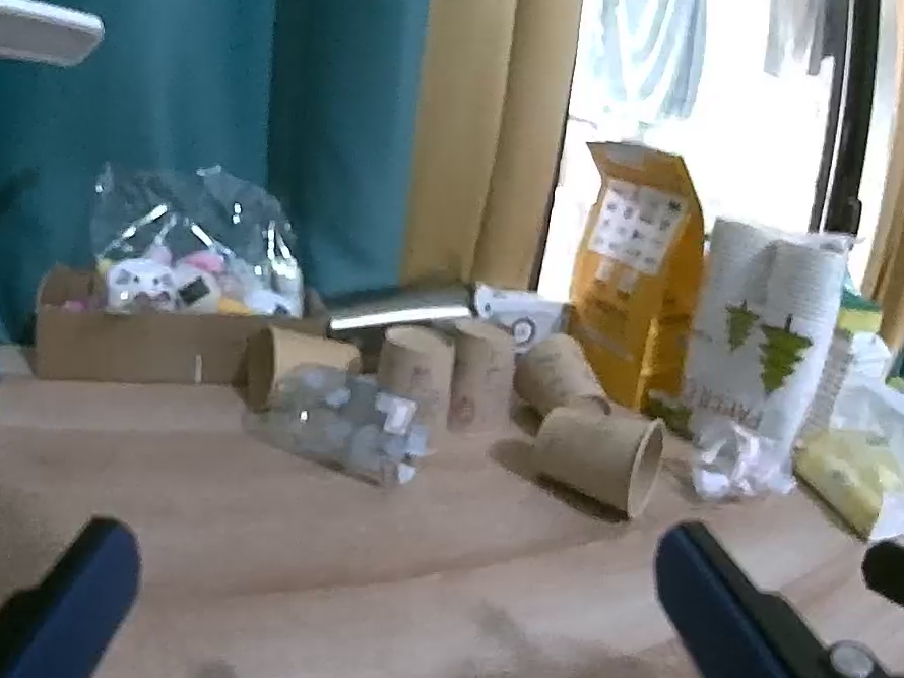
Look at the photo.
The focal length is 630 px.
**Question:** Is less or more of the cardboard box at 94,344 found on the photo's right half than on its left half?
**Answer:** less

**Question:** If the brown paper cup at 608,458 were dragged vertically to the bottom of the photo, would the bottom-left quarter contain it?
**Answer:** no

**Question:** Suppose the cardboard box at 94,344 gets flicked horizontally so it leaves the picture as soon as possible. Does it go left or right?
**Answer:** left

